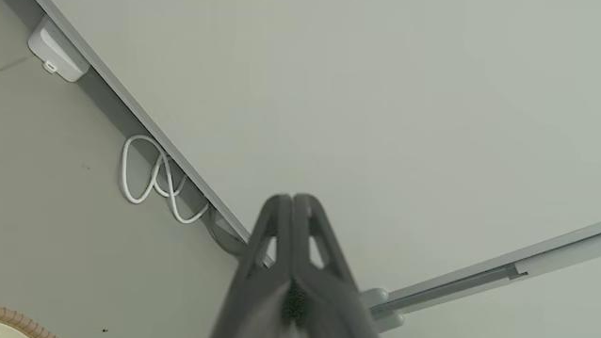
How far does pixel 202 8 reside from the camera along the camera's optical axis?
2.188ft

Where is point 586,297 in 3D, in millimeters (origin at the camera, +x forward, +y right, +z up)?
(864, 551, -247)

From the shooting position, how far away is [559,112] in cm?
68.9

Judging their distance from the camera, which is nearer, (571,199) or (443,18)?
(443,18)

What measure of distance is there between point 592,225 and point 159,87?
0.778m

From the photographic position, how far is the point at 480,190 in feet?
2.559

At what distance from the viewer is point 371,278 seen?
36.12 inches

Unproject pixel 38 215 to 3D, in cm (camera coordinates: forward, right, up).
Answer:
(60.7, -35.0, -6.2)

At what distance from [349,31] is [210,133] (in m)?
0.288

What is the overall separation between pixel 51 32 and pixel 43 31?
0.035ft

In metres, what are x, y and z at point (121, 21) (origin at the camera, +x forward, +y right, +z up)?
(0.692, -0.270, 0.223)

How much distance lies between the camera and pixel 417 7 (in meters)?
0.634

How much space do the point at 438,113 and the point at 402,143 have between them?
74 mm

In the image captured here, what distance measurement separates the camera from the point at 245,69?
27.96 inches

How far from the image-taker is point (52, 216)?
2.051 feet

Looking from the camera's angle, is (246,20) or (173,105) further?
(173,105)

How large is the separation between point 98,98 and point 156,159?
14.8 centimetres

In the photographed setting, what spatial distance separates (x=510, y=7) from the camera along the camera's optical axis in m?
0.619

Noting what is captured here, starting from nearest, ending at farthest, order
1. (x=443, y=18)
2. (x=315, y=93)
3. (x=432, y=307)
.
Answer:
(x=443, y=18), (x=315, y=93), (x=432, y=307)

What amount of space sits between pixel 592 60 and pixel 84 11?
0.749m

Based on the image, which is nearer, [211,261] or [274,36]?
[274,36]

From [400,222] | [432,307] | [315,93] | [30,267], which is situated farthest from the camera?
[432,307]

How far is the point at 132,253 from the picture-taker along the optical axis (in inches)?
28.37
